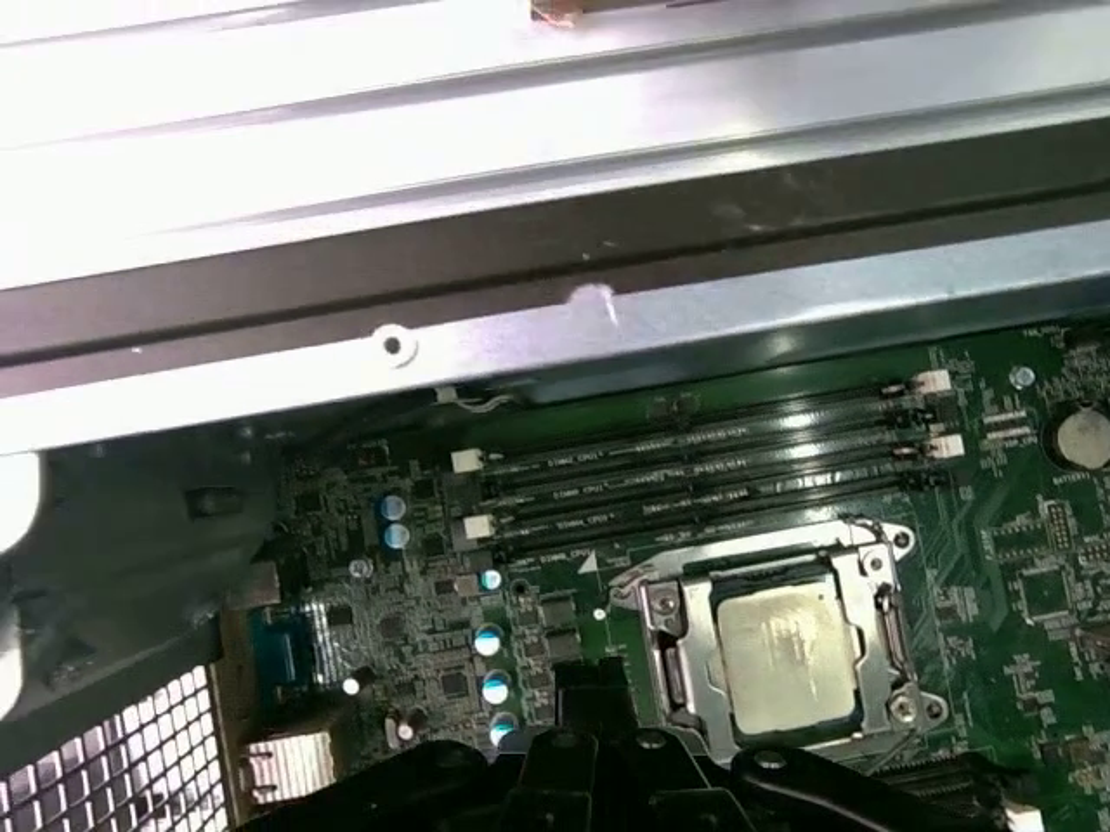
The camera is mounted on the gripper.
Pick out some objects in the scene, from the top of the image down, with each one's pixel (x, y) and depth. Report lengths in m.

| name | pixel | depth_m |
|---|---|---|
| green motherboard | [446, 572] | 0.222 |
| silver cpu processor | [796, 635] | 0.215 |

